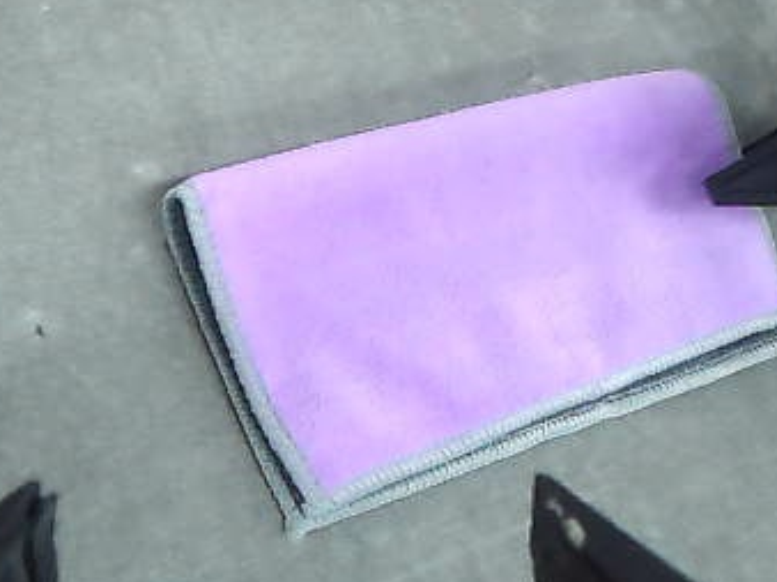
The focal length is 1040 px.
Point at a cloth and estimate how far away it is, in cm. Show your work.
Position in the image: (431, 297)
Edge pixels: (429, 120), (547, 437)
Apparent span = √((547 - 429)² + (437 - 120)²) = 338 px
Physical span ≈ 12.2 cm
Depth = focal length · physical span / apparent span = 1040 · 12.2 / 338 = 37.5 cm
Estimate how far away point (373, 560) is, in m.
0.330
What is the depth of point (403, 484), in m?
0.339
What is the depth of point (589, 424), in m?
0.375
